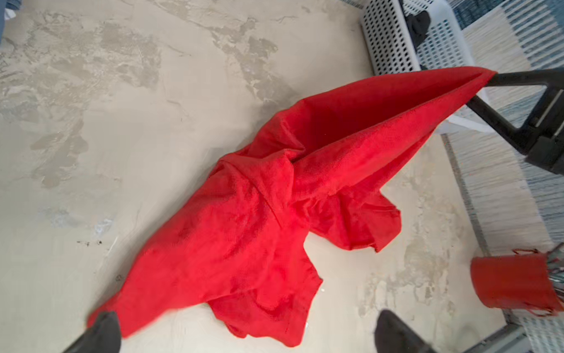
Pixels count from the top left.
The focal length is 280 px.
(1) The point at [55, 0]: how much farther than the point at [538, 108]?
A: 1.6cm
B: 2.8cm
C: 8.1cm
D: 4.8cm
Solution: D: 4.8cm
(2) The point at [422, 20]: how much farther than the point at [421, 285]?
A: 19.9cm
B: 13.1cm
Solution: A: 19.9cm
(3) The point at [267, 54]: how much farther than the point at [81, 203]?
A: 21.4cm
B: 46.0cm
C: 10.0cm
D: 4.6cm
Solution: A: 21.4cm
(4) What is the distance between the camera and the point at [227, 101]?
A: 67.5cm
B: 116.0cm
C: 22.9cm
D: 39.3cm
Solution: D: 39.3cm
